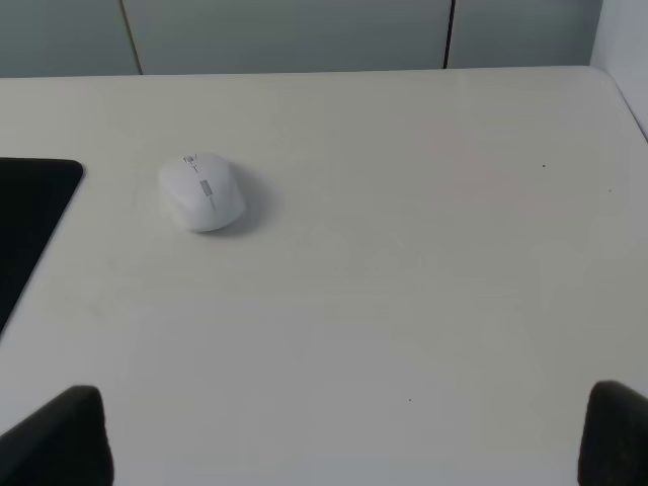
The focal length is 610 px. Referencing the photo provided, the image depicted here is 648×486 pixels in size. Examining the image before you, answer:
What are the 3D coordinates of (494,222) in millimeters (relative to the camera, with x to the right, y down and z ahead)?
(136, -20, 482)

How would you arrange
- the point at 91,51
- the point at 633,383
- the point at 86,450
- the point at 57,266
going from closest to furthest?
the point at 86,450, the point at 633,383, the point at 57,266, the point at 91,51

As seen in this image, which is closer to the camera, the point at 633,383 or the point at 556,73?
the point at 633,383

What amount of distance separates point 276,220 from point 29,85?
0.34 meters

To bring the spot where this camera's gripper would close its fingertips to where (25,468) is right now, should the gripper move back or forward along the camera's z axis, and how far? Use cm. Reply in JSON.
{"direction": "back", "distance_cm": 2.9}

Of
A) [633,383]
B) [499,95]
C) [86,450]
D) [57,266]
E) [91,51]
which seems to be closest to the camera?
[86,450]

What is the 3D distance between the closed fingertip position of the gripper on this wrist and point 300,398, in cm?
27.2

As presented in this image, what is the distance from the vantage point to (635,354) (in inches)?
15.64

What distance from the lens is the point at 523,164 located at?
0.53m

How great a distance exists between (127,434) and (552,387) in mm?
262

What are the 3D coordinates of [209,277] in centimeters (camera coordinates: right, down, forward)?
(-8.4, 2.3, 45.7)

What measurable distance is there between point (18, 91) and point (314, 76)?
30.5cm

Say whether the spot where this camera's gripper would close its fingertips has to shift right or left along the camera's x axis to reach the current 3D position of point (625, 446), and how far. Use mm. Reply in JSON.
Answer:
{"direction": "right", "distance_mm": 46}

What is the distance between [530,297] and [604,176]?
0.15 meters

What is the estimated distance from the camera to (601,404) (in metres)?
0.11

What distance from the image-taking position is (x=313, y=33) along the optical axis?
69.6 centimetres

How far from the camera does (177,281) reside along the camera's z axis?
455 mm

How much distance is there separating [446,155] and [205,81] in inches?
10.49

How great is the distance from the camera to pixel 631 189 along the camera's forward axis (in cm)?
50.0

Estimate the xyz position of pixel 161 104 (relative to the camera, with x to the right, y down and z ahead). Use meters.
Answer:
(-0.159, -0.141, 0.610)

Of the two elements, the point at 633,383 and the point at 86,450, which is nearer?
the point at 86,450

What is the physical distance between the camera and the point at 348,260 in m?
0.46

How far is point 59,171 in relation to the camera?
1.781 feet

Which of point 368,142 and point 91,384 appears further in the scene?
point 368,142

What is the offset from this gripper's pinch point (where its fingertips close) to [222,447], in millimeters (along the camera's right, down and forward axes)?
(-64, 88, 243)

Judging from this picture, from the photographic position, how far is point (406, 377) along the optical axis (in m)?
0.39

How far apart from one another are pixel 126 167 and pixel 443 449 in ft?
1.19
